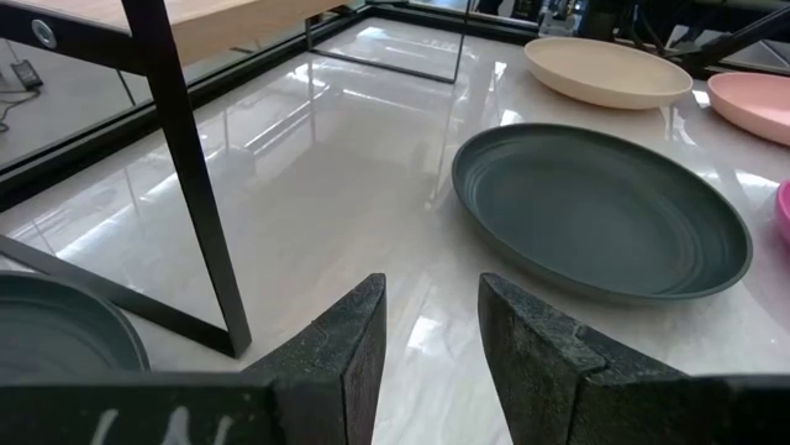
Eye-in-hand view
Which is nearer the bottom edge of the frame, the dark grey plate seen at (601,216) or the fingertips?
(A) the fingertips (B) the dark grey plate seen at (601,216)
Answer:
(A)
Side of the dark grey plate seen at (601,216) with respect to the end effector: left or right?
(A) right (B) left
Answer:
(A)
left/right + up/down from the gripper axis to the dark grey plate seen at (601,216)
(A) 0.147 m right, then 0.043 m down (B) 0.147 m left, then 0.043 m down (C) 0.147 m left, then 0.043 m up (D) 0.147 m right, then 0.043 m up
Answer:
(A)
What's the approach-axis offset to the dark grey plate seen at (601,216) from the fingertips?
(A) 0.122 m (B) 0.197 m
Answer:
(B)
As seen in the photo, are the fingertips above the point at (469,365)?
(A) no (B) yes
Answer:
(B)
